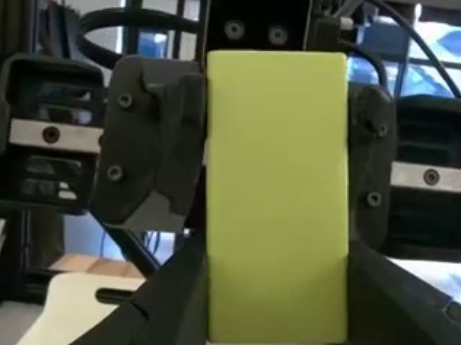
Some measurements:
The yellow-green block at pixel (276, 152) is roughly 1.1 in across.
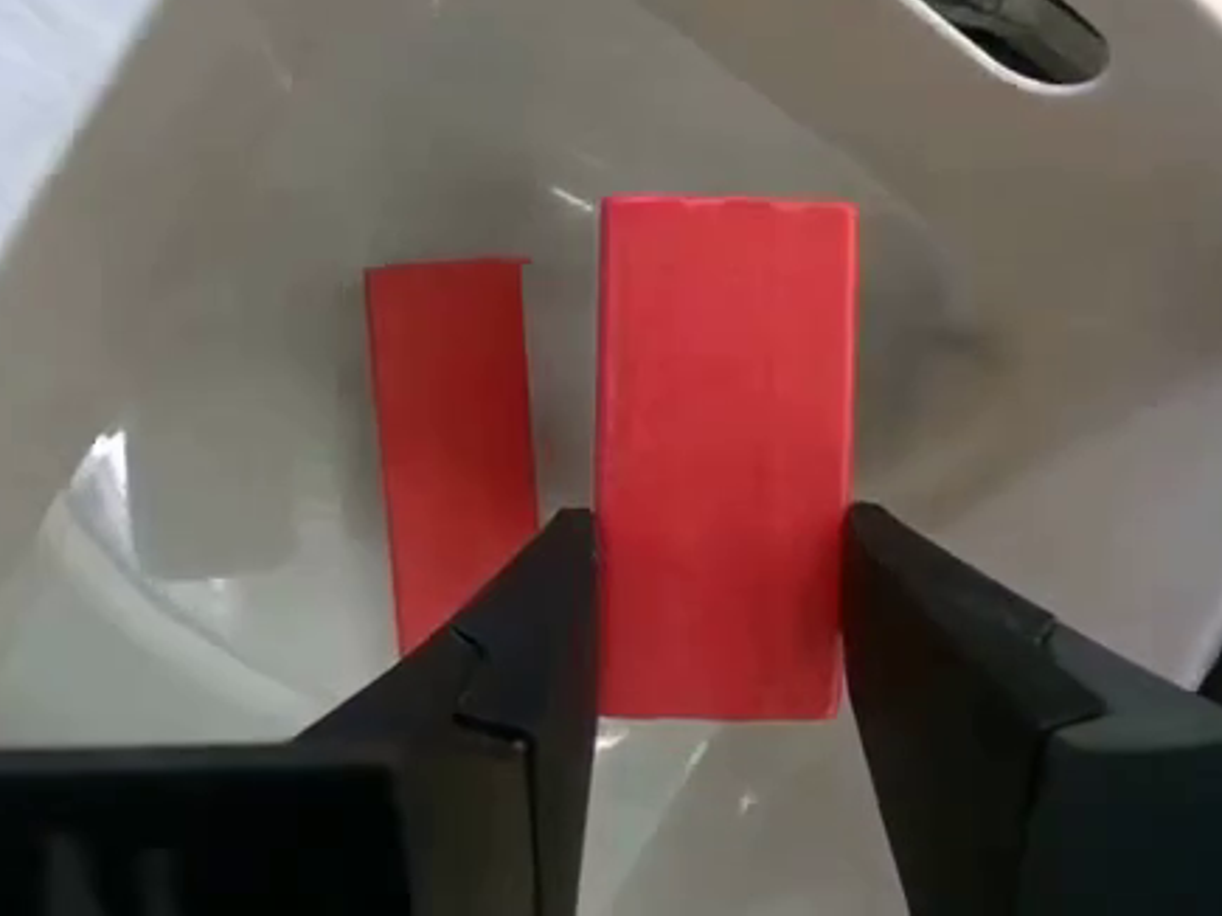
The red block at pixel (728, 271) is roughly 1.1 in across.
